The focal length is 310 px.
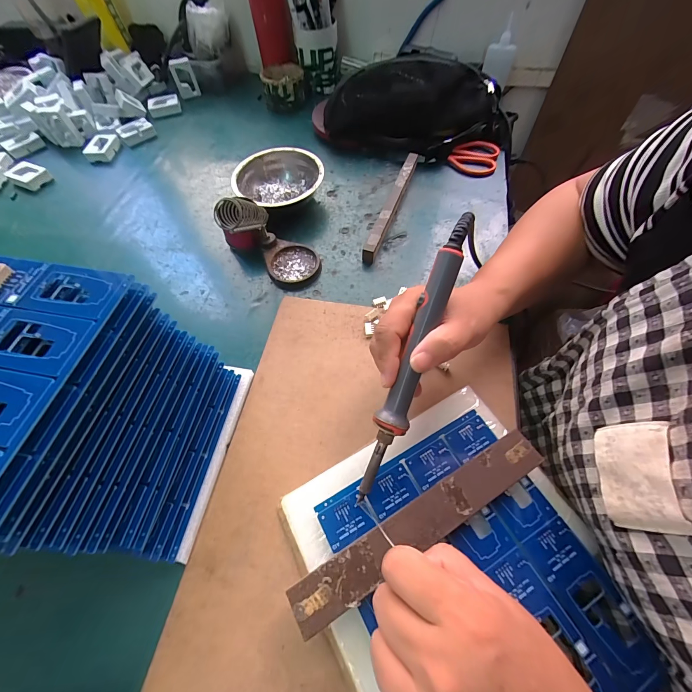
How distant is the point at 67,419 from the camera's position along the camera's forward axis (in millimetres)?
188

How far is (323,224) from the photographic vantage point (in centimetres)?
44.5

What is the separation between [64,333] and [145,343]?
48mm

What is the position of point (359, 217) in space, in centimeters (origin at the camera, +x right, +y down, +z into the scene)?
(2.0, -18.2, 44.1)

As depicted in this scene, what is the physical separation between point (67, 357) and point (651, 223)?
0.39 metres

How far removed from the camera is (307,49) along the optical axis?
0.52 meters

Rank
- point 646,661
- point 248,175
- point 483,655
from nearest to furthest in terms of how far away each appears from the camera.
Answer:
point 483,655
point 646,661
point 248,175

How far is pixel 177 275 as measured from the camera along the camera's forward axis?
41.0 centimetres

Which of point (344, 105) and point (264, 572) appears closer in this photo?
point (264, 572)

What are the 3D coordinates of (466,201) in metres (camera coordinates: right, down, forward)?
(0.173, -0.207, 0.445)

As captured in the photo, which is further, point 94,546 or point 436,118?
point 436,118

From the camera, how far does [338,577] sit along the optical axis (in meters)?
0.21

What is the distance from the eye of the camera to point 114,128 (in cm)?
55.5

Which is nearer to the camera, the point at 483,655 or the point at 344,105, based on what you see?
the point at 483,655

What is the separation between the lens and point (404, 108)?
0.45 m

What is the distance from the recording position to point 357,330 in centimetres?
35.4

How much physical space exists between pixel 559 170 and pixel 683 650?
0.78 meters

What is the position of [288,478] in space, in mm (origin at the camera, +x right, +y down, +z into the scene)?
(-51, 120, 279)

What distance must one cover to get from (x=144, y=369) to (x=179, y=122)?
586 mm

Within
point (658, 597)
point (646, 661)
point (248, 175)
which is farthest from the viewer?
point (248, 175)

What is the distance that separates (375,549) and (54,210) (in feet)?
2.12

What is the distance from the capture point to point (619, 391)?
0.20 meters

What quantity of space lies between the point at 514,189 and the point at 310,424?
0.68 metres
